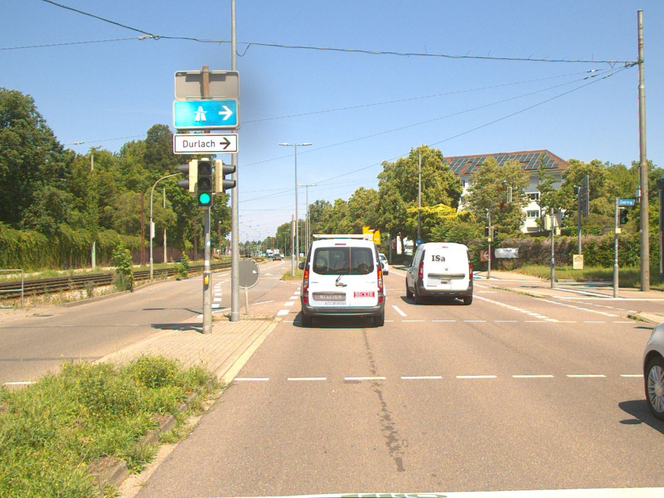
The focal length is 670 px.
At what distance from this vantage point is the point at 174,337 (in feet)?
39.3

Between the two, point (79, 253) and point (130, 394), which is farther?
point (79, 253)

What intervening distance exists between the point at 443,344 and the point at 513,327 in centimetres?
291

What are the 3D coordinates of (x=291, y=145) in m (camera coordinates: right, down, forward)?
(-2.76, -6.87, 46.69)

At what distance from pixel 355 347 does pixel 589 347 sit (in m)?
3.78

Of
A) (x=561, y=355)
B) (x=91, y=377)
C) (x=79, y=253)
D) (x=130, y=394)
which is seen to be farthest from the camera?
(x=79, y=253)

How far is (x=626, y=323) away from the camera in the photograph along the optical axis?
47.0 feet

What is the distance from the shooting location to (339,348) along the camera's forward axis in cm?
1078

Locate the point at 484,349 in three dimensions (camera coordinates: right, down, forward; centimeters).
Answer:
(242, 152, 1057)

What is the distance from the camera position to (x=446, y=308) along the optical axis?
59.2ft

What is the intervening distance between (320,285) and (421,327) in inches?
86.5

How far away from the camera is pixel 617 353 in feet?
33.1

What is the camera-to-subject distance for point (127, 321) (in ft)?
52.1

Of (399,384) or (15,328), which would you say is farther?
(15,328)

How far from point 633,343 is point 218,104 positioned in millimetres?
8367

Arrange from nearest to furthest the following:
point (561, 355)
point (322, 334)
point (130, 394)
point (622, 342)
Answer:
point (130, 394)
point (561, 355)
point (622, 342)
point (322, 334)

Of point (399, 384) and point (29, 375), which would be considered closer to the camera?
point (399, 384)

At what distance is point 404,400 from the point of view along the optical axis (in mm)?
7064

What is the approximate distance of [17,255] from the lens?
48.7 meters

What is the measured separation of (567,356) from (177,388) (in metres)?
5.84

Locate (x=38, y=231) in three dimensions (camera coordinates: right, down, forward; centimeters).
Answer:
(-2323, -130, 5411)

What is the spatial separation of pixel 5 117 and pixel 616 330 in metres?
54.6

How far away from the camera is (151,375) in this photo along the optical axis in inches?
267
